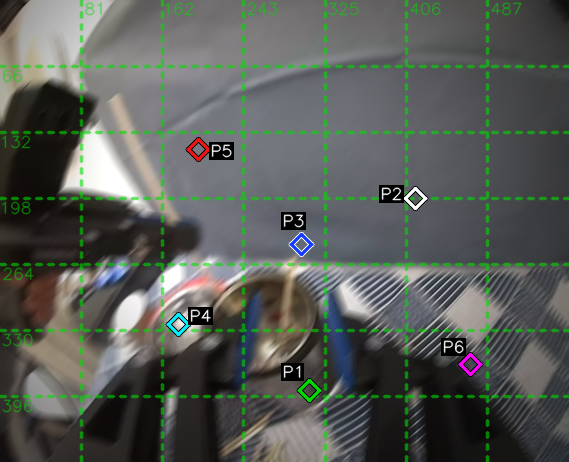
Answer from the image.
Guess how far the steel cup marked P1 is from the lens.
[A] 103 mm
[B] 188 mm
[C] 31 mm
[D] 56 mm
[B]
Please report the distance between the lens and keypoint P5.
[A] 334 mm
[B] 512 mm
[A]
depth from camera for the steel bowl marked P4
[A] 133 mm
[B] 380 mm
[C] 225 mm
[B]
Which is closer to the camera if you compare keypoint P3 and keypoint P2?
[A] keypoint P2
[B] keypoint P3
[A]
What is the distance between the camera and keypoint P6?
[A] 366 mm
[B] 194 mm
[B]
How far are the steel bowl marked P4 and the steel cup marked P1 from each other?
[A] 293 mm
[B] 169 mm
[A]
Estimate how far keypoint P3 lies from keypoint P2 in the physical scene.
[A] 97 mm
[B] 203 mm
[B]
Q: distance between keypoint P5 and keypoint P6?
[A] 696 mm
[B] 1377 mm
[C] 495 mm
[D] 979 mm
[C]
